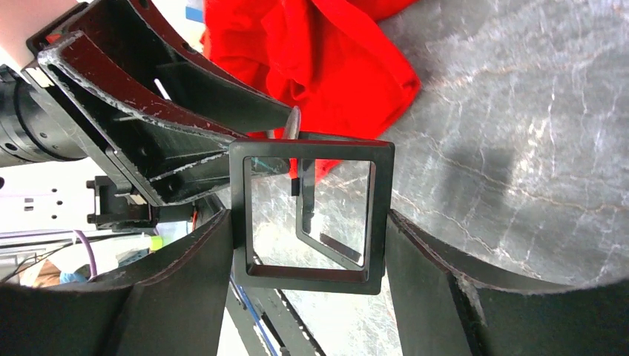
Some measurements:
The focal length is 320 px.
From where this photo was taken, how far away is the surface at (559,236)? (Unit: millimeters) 135 millimeters
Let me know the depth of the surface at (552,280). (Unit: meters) 0.137 meters
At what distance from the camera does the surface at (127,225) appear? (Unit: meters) 0.441 meters
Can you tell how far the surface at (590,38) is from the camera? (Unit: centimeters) 12.6 centimeters
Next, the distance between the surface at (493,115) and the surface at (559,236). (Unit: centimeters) 6.1 centimeters
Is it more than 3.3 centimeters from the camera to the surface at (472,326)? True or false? true
